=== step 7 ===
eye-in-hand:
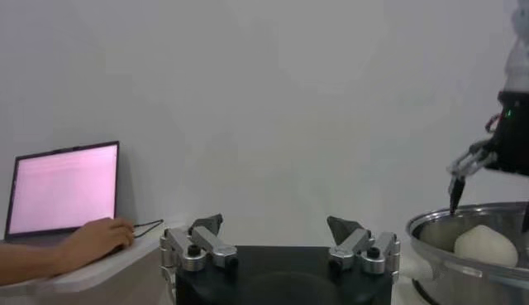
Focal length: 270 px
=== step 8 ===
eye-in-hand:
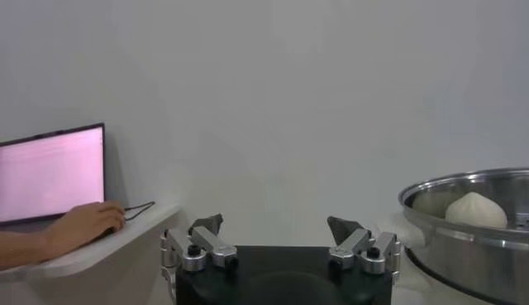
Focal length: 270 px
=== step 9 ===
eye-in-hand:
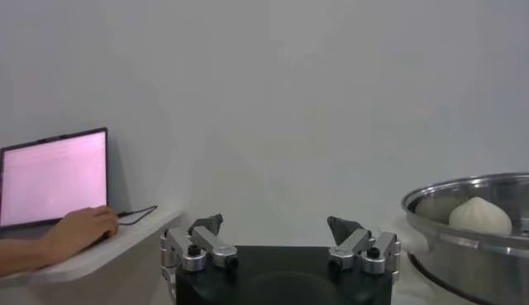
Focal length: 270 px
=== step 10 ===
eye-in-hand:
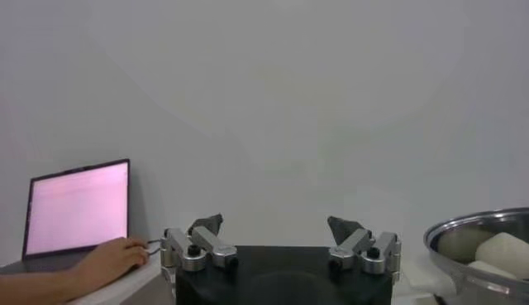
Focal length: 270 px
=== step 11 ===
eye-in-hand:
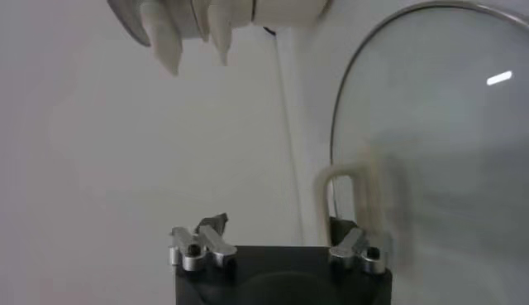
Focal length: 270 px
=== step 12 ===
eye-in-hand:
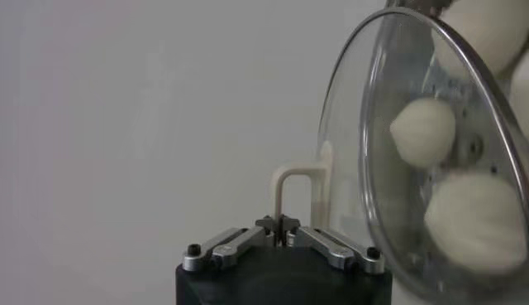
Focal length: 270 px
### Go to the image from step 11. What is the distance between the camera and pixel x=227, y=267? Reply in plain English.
I'd estimate 14.7 cm.

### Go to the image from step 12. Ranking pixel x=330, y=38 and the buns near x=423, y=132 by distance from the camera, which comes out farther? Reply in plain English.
Pixel x=330, y=38 is the farther one.

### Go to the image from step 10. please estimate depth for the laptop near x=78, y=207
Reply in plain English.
I'd estimate 75.0 cm.

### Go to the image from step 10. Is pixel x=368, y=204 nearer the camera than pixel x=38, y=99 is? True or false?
True.

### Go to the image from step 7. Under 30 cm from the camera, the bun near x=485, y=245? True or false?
False.

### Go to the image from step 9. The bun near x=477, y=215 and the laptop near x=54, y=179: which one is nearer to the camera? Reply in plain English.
The bun is the nearer one.

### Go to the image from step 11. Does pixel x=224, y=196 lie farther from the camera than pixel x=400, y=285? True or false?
True.

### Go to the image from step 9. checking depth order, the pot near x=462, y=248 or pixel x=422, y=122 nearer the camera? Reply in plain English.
That would be the pot near x=462, y=248.

